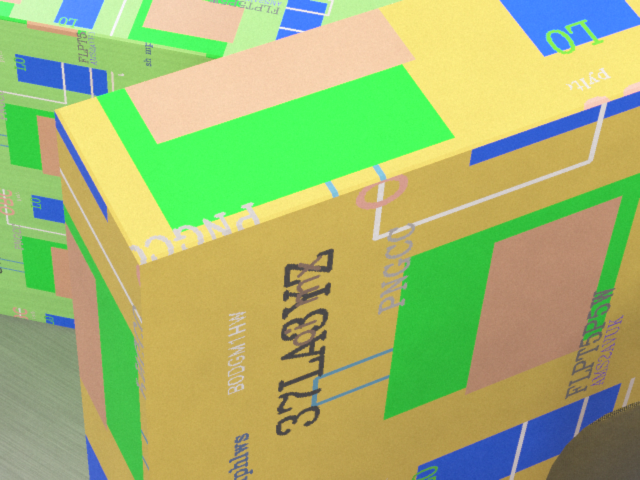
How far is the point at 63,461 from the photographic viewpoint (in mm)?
728

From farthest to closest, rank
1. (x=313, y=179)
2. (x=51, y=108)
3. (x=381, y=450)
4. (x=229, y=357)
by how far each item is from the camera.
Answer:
(x=51, y=108)
(x=381, y=450)
(x=229, y=357)
(x=313, y=179)

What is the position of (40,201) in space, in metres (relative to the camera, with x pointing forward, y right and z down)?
(0.708, -0.110, -0.015)

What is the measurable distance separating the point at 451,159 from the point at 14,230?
0.320 meters

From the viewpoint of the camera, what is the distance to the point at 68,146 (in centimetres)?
44.8

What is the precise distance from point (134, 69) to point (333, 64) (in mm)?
189

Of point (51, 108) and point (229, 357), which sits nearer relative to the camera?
point (229, 357)

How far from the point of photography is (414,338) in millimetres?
503

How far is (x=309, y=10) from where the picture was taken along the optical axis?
2.107 ft

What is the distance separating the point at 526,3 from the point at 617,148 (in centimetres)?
4.6

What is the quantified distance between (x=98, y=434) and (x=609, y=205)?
169 mm

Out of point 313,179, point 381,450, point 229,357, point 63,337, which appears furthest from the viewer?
point 63,337

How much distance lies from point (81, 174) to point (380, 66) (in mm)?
82

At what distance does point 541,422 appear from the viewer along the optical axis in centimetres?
58.0

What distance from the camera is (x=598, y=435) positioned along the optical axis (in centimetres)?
45.2

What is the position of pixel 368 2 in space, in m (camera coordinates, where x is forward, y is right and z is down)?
(0.646, 0.018, -0.086)

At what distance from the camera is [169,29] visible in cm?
63.3

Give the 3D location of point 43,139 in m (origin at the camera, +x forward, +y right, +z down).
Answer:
(0.678, -0.105, -0.038)

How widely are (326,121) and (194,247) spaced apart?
0.170ft

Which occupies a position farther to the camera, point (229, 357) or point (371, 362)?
point (371, 362)

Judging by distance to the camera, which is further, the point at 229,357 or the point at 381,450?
the point at 381,450

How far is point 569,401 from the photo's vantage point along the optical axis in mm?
579

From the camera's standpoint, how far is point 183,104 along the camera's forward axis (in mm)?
452
